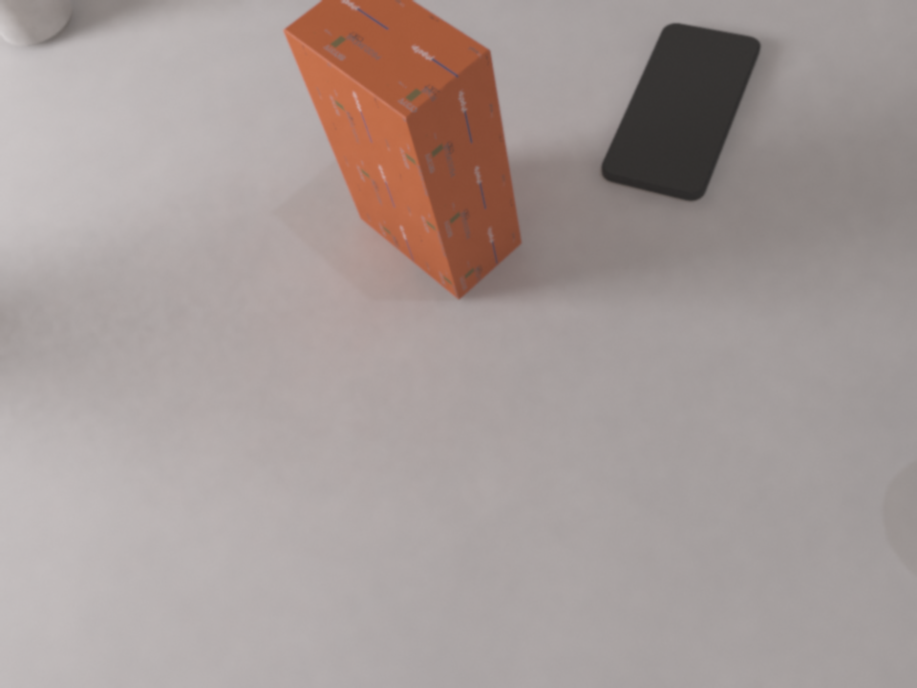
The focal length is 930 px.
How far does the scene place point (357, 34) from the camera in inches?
20.23

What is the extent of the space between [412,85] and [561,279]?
19.6 cm

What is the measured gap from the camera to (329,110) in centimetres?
56.4

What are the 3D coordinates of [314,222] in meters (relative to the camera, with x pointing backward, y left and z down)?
(-0.690, 0.107, -0.091)

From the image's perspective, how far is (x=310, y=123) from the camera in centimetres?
73.8

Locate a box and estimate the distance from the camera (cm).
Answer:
(413, 132), 49.0 cm

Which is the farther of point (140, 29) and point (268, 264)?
point (140, 29)

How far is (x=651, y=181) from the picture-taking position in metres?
0.651

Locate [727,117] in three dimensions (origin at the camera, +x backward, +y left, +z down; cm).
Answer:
(-66.7, -19.4, -16.4)

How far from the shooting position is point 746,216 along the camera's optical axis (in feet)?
2.082

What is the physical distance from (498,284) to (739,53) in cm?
26.0

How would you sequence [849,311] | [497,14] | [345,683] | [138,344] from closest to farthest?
[345,683] < [849,311] < [138,344] < [497,14]

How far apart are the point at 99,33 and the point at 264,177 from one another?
0.252m

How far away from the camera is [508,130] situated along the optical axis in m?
0.703

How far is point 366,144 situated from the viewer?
0.556 metres

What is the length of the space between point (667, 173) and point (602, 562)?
27.9 cm

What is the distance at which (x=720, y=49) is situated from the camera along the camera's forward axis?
69.9 centimetres

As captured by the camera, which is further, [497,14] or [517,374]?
[497,14]
